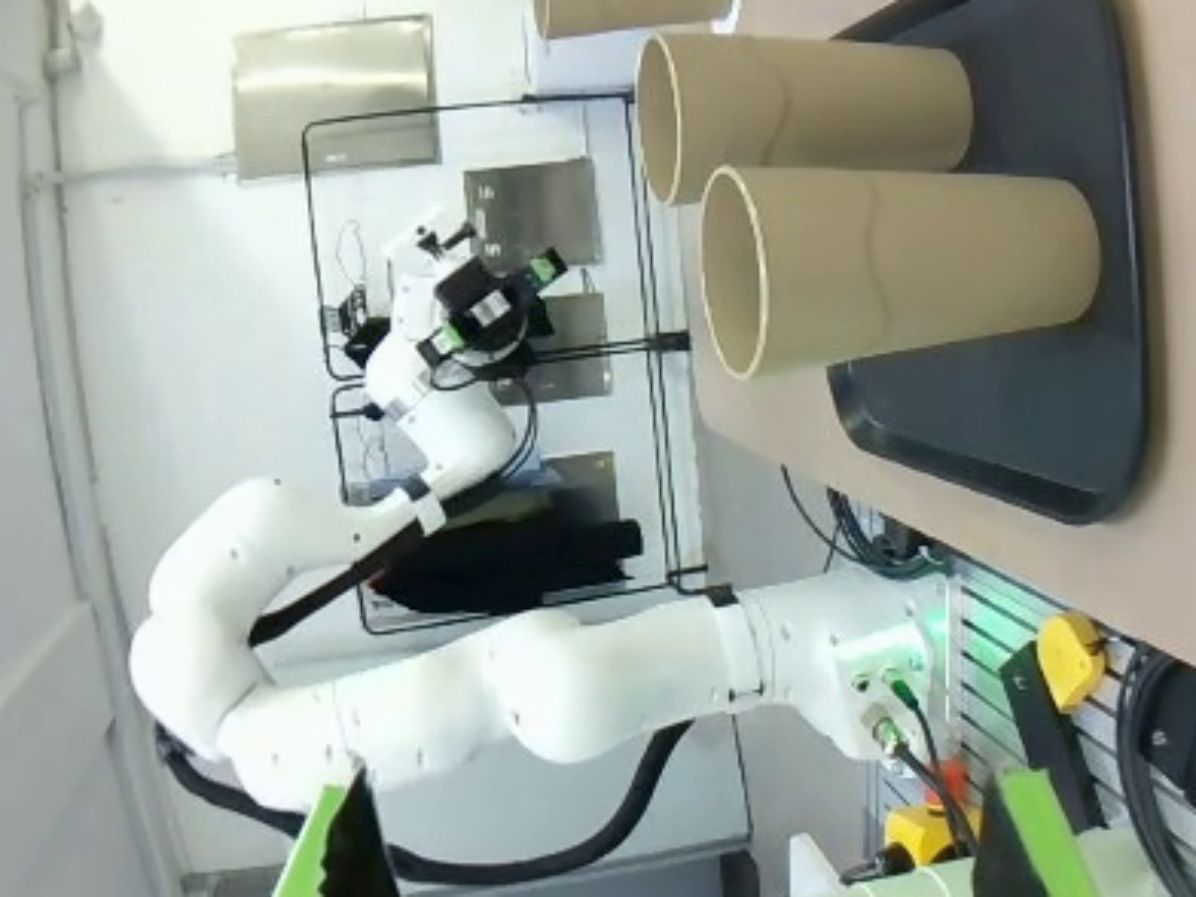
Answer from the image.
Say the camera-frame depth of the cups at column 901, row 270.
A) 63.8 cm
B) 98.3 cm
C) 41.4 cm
C

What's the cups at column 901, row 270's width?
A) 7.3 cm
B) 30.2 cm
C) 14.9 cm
A

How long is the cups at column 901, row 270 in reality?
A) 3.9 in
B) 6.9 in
B

